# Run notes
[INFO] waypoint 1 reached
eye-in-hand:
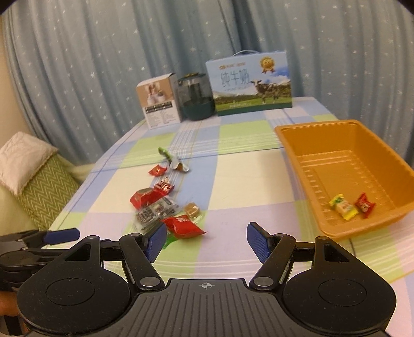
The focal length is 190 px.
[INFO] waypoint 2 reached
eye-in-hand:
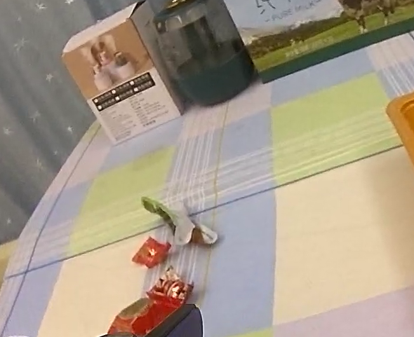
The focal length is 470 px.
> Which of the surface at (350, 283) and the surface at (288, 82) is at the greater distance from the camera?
the surface at (288, 82)
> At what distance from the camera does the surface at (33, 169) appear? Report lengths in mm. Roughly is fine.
1172 millimeters
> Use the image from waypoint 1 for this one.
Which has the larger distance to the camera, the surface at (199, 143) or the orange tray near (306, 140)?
the surface at (199, 143)
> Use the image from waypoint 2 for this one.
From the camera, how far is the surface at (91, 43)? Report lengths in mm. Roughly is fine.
719 millimeters
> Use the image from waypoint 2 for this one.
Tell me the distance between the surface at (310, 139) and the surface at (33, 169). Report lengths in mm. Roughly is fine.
854 millimeters
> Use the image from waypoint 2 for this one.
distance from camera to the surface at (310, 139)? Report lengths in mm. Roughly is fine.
535 millimeters
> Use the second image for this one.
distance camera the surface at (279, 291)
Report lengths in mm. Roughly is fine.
383 millimeters
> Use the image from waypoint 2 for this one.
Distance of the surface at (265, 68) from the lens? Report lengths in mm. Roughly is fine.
706 millimeters
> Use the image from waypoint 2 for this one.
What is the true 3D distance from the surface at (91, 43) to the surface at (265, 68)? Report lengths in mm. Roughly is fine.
276 millimeters
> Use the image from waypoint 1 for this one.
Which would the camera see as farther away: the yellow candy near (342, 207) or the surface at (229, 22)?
the surface at (229, 22)
